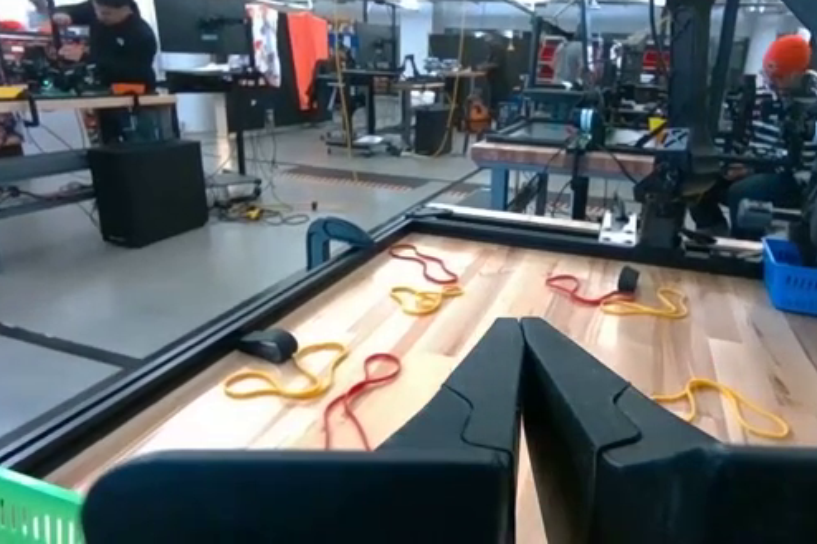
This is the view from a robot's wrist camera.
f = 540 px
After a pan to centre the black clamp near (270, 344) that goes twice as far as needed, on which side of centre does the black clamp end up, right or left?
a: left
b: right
b

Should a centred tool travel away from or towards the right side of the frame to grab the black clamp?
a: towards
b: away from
b

